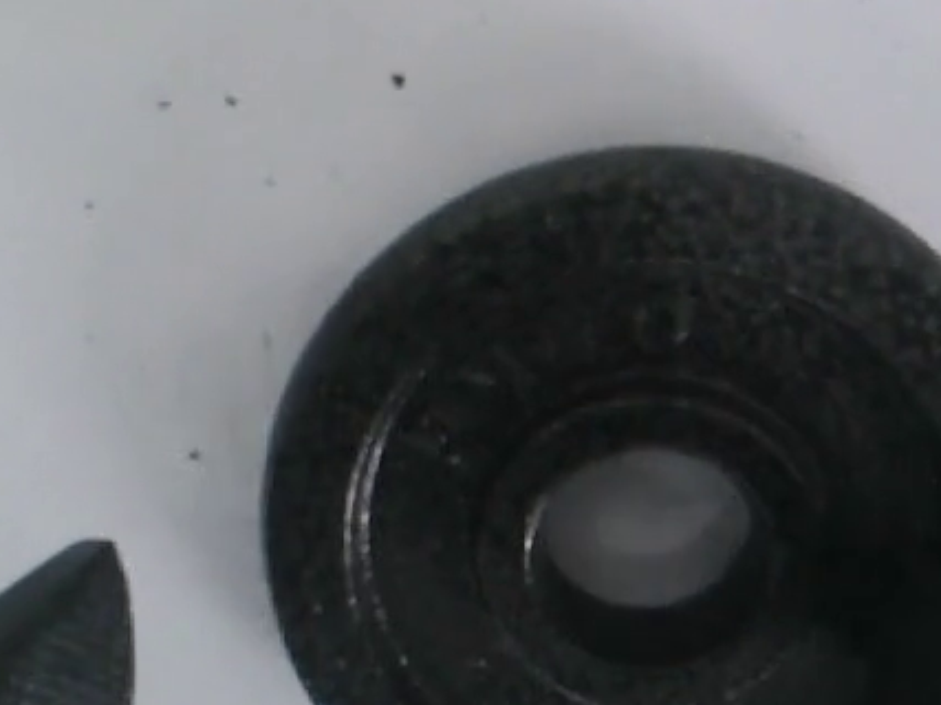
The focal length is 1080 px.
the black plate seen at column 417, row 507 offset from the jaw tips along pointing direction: 6 mm
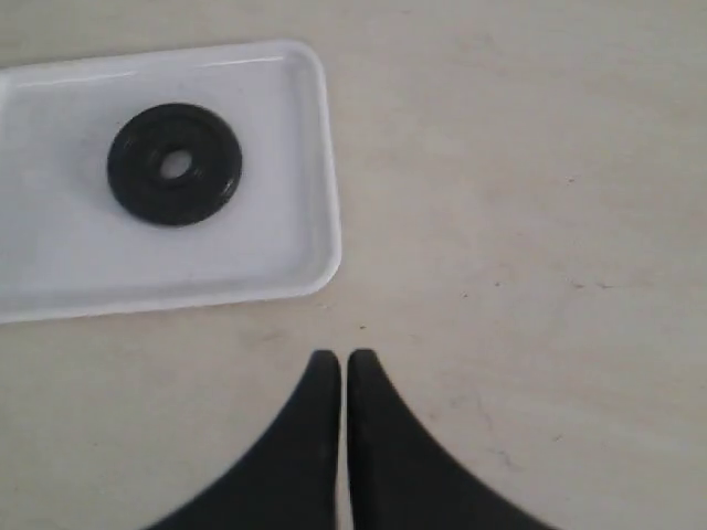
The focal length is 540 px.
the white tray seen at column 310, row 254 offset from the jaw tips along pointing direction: 234 mm
